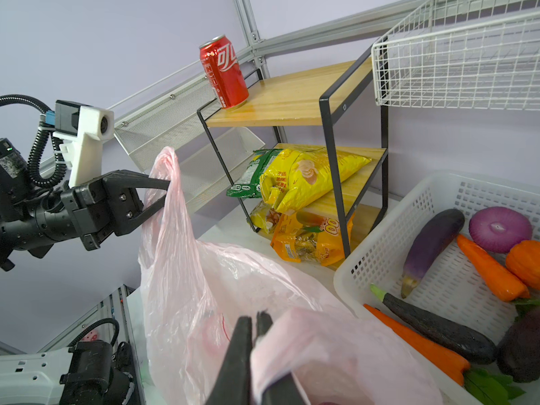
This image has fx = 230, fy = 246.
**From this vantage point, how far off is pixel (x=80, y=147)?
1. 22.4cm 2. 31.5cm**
1.

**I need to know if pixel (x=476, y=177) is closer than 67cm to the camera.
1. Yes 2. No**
1.

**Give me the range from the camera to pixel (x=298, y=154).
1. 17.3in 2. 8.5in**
1.

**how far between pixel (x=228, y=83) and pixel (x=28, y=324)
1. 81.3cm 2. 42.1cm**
1.

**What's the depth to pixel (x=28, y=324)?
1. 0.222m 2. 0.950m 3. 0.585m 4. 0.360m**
3.

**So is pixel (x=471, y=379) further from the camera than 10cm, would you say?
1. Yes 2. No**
1.

